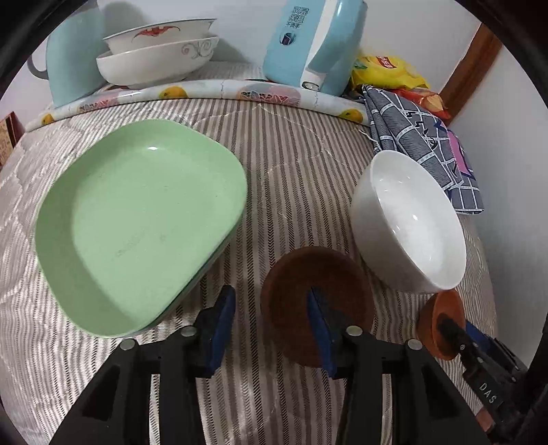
camera proximity the point at (401, 367) vs the point at (421, 285):
point at (401, 367)
dist the point at (199, 287) to the point at (401, 367) (mm):
120
the point at (199, 287) camera depth (mm):
127
the point at (245, 295) camera depth (mm):
132
nearer item, the point at (273, 70) vs the point at (206, 412):
point at (206, 412)
viewer distance to the point at (240, 181) (mm):
116
